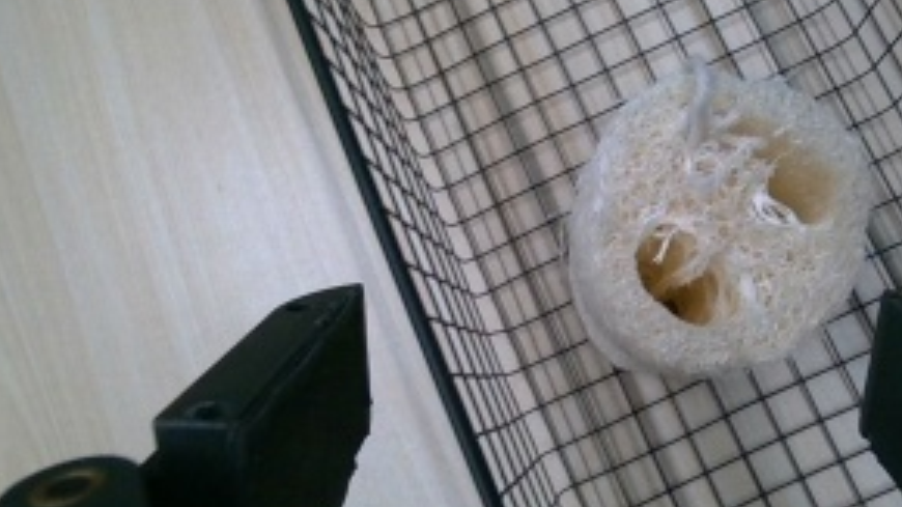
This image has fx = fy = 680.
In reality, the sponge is 2.4in wide.
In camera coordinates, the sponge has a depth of 5.4in.
